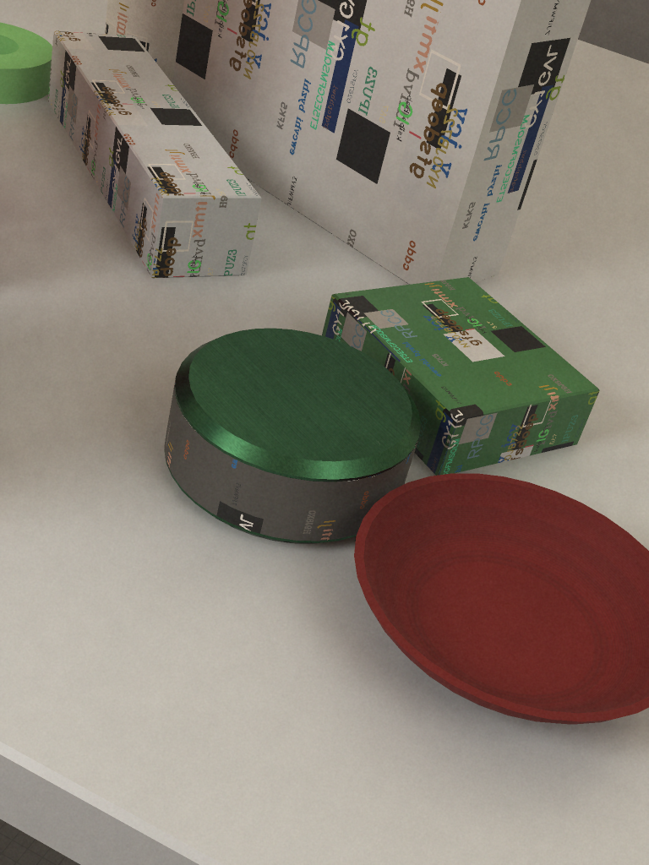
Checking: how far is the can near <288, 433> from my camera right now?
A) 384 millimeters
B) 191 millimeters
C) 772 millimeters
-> A
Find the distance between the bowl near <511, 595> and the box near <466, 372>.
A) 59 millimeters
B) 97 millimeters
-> B
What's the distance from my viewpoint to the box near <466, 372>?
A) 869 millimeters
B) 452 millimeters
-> B
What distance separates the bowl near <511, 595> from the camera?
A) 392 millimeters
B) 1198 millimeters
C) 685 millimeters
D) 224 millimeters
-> A
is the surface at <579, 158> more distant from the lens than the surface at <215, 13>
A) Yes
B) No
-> A
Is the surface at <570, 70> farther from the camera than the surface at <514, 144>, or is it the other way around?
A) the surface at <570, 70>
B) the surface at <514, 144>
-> A
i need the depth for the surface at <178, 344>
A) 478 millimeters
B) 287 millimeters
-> A
